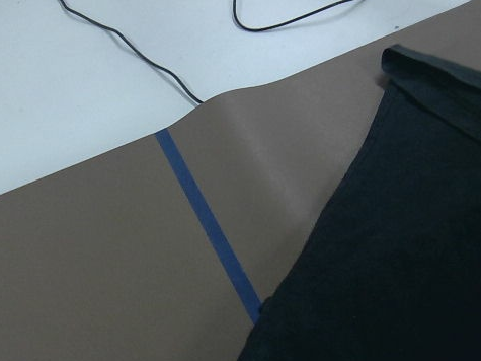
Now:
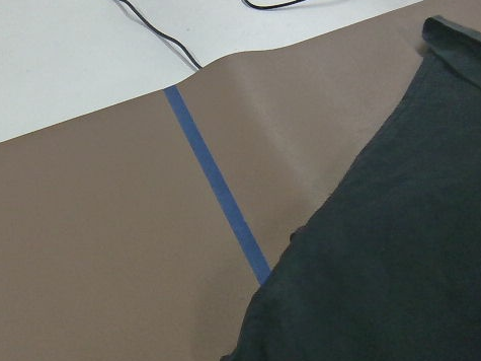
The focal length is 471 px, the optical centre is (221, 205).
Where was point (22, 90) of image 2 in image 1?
[17, 131]
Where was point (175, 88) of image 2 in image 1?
[167, 132]
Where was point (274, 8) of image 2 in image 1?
[268, 30]
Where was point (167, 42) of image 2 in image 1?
[160, 72]
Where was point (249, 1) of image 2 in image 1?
[242, 24]
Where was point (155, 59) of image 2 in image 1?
[149, 90]
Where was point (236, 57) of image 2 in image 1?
[228, 95]
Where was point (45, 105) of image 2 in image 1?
[40, 146]
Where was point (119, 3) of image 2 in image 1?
[111, 34]
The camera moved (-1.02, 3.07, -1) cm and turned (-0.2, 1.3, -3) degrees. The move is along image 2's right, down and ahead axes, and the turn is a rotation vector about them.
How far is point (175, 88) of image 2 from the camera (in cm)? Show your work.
Same point in image 1: (167, 132)
Lens distortion: small
Corrected for the turn = (167, 132) rotated by (0.2, -1.3, 3) degrees = (160, 127)
Disparity in y = 127 - 88 = 39 px
Pixels from centre = 127 - 205 = -78 px
Depth = (focal length * move down - pixels from centre * move ahead) / disparity = (471 * 3.07 - (-78) * (-1)) / 39 = (1445.97 - 78) / 39 = 1367.97 / 39 = 35.1 cm
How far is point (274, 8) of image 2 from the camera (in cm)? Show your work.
Same point in image 1: (268, 30)
Lens distortion: small
Corrected for the turn = (268, 30) rotated by (0.2, -1.3, 3) degrees = (266, 31)
Disparity in y = 31 - 8 = 23 px
Pixels from centre = 31 - 205 = -174 px
Depth = (focal length * move down - pixels from centre * move ahead) / disparity = (471 * 3.07 - (-174) * (-1)) / 23 = (1445.97 - 174) / 23 = 1271.97 / 23 = 55.3 cm
